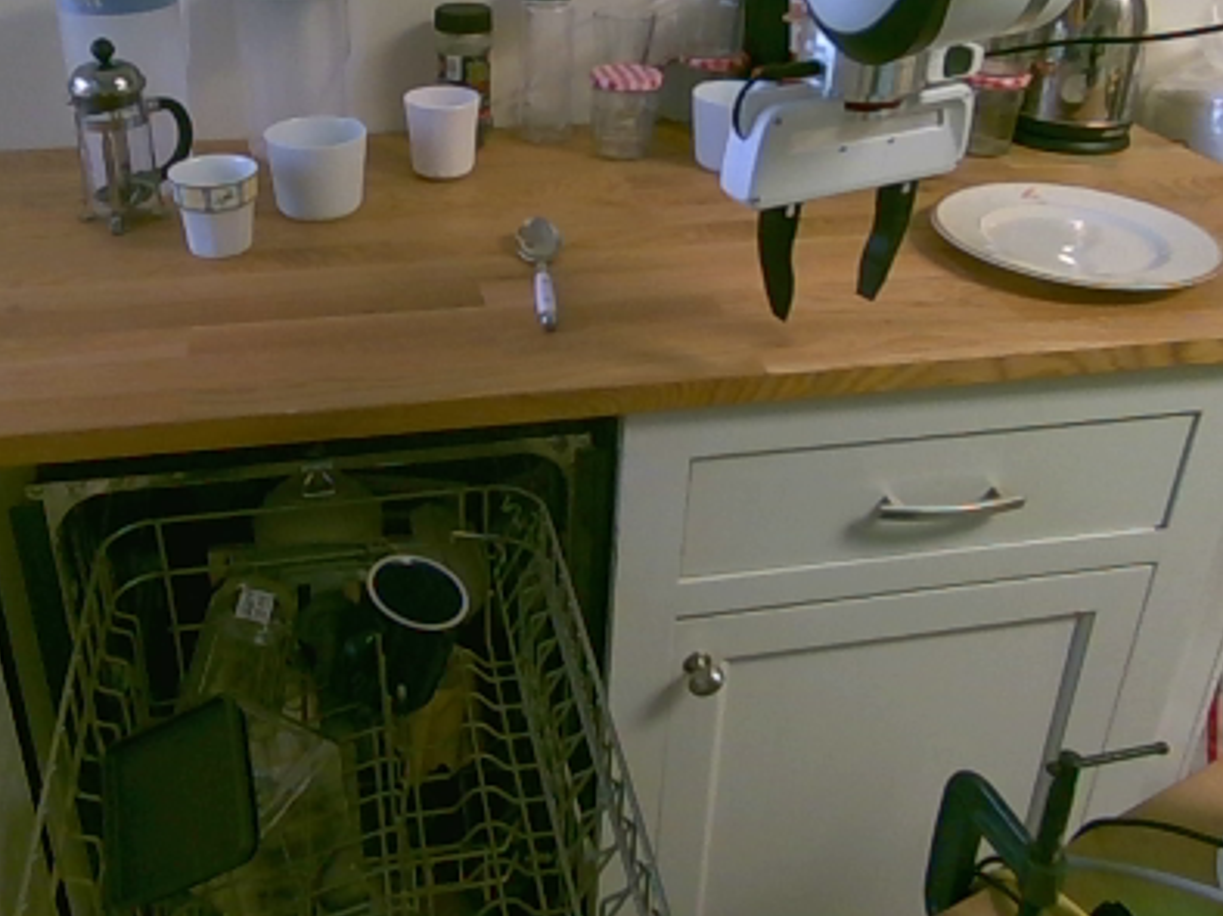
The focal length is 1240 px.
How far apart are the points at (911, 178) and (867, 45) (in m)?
0.231
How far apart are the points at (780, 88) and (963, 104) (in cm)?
15.1
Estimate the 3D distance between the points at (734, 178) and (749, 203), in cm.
2.0
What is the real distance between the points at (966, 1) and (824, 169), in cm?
19.3
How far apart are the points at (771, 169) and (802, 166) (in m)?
0.026
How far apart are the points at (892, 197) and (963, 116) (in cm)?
7.5
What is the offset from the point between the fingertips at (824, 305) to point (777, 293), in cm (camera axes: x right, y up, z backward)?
-4.3, 1.0, 3.3
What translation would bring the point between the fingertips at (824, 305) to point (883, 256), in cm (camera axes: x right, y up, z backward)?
4.2, 3.7, 0.9
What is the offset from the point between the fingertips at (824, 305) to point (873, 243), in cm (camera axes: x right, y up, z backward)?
3.7, 4.7, 0.2
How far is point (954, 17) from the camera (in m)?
0.691
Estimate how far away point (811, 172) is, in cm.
85.7
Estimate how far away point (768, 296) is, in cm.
92.0
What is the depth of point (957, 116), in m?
0.893
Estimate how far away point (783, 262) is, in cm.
88.9
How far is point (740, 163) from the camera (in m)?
0.841
